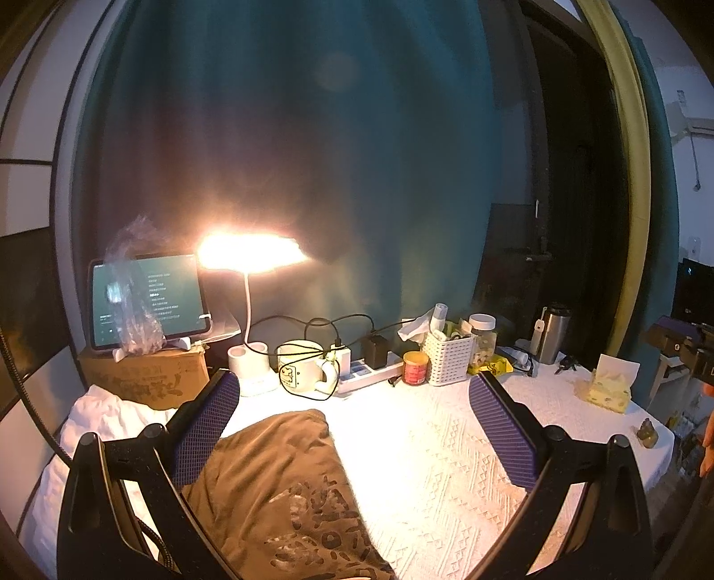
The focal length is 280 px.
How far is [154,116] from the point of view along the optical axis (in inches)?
13.78

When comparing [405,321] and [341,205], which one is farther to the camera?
[405,321]

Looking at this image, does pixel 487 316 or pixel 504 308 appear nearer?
pixel 487 316

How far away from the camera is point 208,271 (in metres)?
0.480

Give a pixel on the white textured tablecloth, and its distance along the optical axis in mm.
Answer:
[428,459], 368 mm

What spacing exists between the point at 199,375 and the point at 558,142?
3.749 ft

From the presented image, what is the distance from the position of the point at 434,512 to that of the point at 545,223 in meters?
0.807

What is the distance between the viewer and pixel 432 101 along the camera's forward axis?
1.331 ft

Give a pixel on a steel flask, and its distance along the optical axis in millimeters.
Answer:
(551, 333), 588 millimeters

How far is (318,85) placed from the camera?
15.10 inches

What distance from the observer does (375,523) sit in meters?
0.259

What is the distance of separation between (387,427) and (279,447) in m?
0.199

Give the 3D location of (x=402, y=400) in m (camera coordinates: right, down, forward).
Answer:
(0.098, 0.215, 0.528)

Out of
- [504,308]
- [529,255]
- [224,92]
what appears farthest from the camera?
[504,308]

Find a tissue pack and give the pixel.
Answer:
(609, 386)

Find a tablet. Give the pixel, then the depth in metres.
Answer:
(147, 299), 0.382 metres

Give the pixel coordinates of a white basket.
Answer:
(446, 357)

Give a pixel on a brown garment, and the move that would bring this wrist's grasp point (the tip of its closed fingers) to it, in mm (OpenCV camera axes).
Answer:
(285, 486), offset (-89, 214, 155)

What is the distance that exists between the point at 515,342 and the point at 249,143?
2.822 ft

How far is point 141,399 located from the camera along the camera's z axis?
0.366m

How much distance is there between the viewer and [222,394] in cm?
8.9

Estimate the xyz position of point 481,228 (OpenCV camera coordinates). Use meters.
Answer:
(0.269, -0.142, 0.524)

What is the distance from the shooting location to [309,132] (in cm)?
42.1
